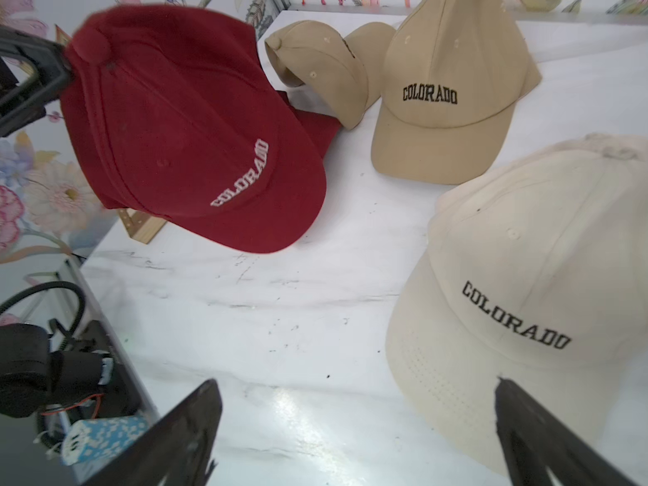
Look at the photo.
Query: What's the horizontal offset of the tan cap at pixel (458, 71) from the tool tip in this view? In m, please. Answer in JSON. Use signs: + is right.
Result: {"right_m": 0.116}
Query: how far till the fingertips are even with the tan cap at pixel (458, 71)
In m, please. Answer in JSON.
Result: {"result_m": 0.310}
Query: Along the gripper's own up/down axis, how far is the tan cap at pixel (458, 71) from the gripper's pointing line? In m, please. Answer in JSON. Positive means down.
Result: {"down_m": -0.106}
